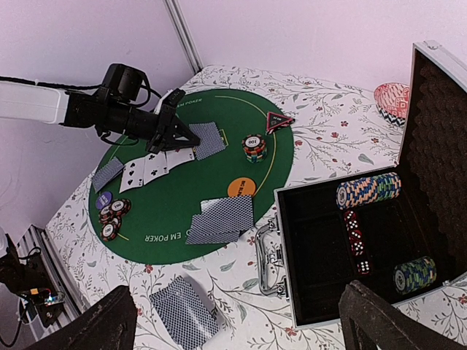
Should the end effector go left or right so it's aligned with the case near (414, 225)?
right
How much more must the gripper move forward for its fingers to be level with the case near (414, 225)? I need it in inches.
6.2
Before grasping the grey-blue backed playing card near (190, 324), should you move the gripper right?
No
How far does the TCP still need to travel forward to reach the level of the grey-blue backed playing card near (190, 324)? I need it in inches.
4.6
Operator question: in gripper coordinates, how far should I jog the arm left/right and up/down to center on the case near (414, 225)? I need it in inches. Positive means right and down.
9.7, 3.7
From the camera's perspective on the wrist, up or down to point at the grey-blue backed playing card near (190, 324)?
down
